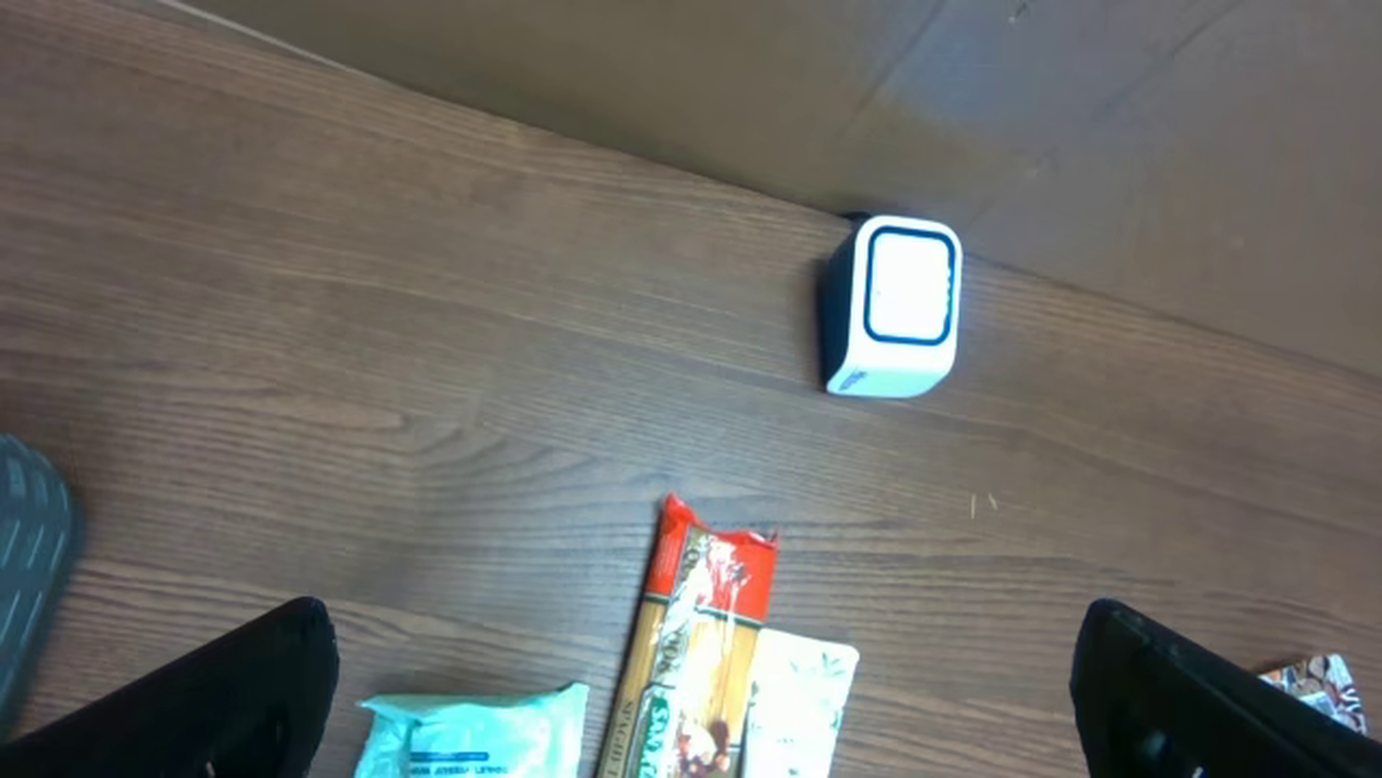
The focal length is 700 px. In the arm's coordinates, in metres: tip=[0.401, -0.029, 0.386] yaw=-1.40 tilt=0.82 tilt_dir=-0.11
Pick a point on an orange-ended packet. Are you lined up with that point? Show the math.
Orange-ended packet: pixel (674, 735)
Going straight down, the gripper lands at: (523, 626)
Gap right in the picture ≈ 0.094 m
Gap up in the picture ≈ -0.064 m
Picture right, in the arm's axes = (cos(yaw), sin(yaw)) = (cos(-1.40), sin(-1.40)) = (0.170, -0.985)
Picture up, in the arm's axes = (-sin(yaw), cos(yaw)) = (0.985, 0.170)
Move = gap right × picture right + gap up × picture up = 0.094 × (0.170, -0.985) + (-0.064) × (0.985, 0.170) = (-0.047, -0.103) m
Goal = tip + move = (0.401, -0.029) + (-0.047, -0.103) = (0.354, -0.132) m
Distance to move = √((-0.047)² + (-0.103)²) = 0.113 m
Lined up (within 0.02 m)? 0.113 ≥ 0.02, so no
